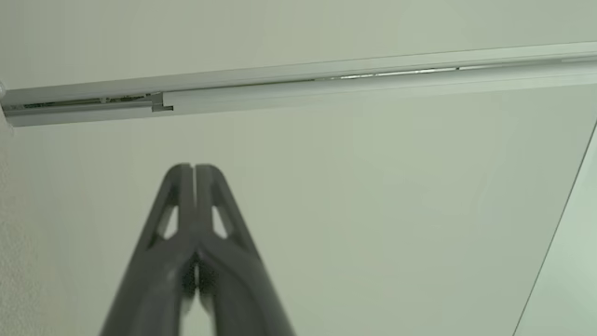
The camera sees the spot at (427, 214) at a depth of 96.4cm.
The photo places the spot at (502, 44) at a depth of 79.3cm.
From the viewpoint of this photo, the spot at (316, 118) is 78.8cm away.
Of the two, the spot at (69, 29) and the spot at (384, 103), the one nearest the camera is the spot at (69, 29).
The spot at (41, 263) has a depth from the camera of 41.7cm.
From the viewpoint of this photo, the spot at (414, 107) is 82.2cm away.
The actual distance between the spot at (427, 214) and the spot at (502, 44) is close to 34.3cm.
